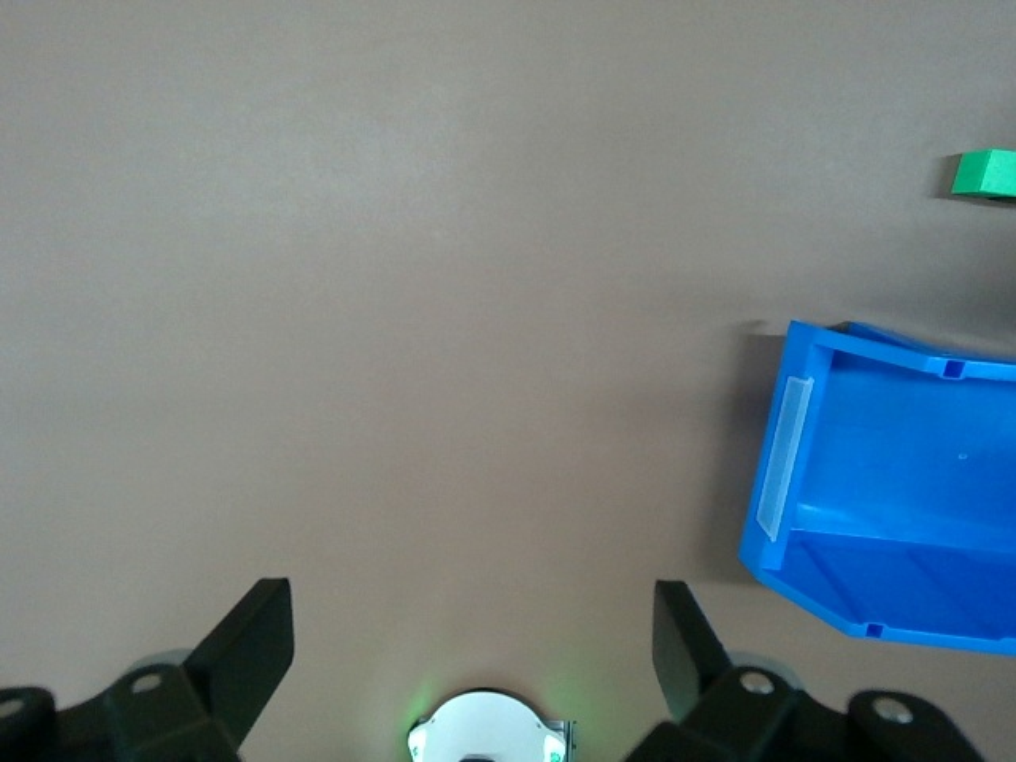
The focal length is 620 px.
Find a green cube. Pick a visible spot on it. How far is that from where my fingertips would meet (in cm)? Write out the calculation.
Where the fingertips would meet: pixel (474, 620), depth ≈ 16.4 cm
Green cube: pixel (983, 172), depth ≈ 50.6 cm
Ahead = object depth - fingertip depth = 50.6 - 16.4 = 34.2 cm
Right of the fingertips ≈ 40.1 cm
Down from the fingertips ≈ -24.1 cm
Straight-line distance = √(ahead² + right² + down²) = √(34.2² + 40.1² + (-24.1)²) = 58.0 cm
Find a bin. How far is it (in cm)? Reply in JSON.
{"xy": [888, 477], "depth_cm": 61.9}
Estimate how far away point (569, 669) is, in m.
0.708
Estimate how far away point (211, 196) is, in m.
0.591
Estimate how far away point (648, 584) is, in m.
0.671
